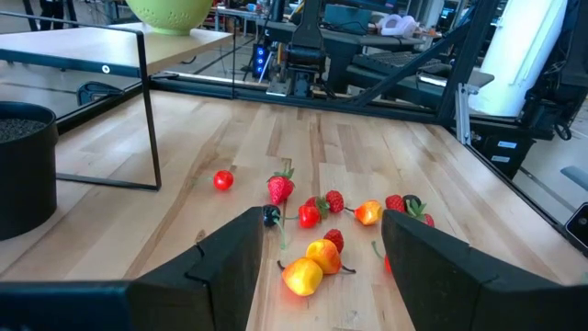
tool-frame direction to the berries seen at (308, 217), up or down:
down
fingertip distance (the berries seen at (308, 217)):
0.24 metres
